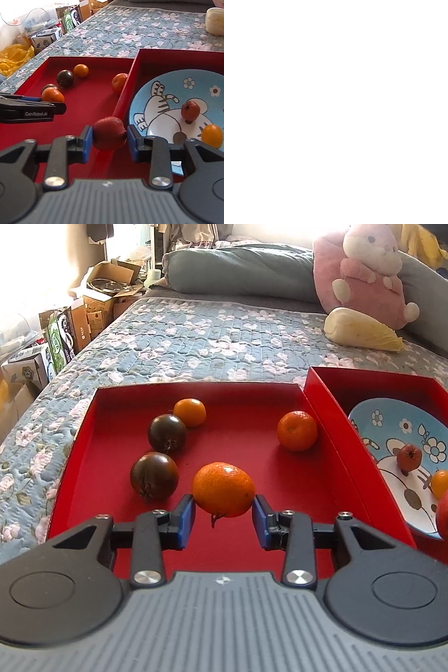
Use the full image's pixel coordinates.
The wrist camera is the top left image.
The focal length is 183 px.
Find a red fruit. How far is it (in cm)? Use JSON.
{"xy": [109, 133], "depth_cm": 13.1}
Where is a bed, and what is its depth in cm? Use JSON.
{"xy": [130, 32], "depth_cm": 54.8}
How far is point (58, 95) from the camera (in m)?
0.284
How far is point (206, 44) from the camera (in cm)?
42.1
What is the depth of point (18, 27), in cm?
125.5
